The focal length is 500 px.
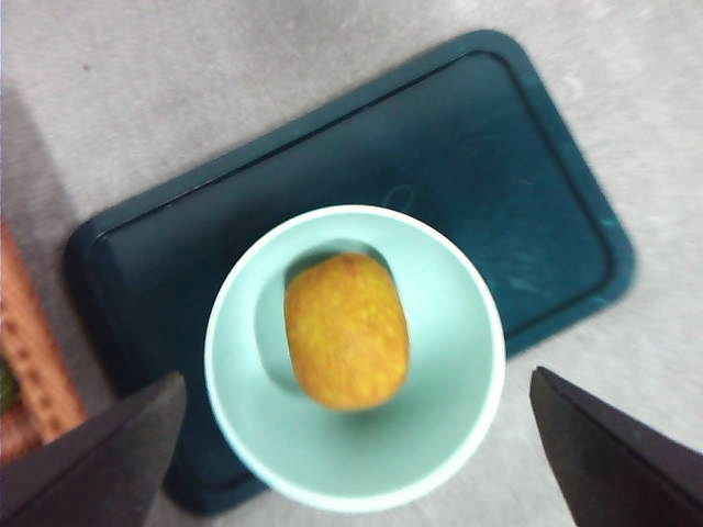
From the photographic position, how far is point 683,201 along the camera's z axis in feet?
0.89

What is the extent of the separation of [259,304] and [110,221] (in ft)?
0.32

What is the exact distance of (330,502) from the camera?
20.1 cm

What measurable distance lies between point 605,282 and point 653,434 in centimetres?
19.0

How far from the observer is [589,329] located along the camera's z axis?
0.27 meters

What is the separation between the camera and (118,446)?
0.09 meters

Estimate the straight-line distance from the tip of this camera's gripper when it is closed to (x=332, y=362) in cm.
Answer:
9.2

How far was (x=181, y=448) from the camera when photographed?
25.3 cm

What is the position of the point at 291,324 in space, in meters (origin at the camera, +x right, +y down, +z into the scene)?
(-0.030, 0.027, 0.219)

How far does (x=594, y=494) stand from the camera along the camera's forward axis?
95 millimetres

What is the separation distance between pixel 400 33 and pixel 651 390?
0.771 feet

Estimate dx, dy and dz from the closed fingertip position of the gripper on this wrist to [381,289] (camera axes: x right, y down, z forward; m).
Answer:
(0.009, -0.018, 0.102)

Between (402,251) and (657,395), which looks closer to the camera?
(402,251)

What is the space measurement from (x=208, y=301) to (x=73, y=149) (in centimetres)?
11.2

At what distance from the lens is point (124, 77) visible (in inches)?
10.90

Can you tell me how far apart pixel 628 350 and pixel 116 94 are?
1.011ft

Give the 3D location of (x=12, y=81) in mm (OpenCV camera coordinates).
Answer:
(-192, -101, 276)

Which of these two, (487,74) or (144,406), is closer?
(144,406)

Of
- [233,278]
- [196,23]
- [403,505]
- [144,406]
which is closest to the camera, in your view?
[144,406]

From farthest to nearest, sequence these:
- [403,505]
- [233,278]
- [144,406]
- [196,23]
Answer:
1. [196,23]
2. [403,505]
3. [233,278]
4. [144,406]

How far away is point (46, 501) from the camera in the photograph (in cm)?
7.6

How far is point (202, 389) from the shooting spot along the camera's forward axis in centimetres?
25.7

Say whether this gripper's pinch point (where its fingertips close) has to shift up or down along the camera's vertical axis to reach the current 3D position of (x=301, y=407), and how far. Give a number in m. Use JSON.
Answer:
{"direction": "down", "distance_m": 0.039}

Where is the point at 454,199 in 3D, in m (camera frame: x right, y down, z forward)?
(0.051, -0.035, 0.268)

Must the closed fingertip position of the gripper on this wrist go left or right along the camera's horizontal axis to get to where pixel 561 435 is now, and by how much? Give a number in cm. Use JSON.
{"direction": "right", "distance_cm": 4.2}

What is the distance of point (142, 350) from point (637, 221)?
0.27 m

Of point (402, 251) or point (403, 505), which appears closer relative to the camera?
point (402, 251)
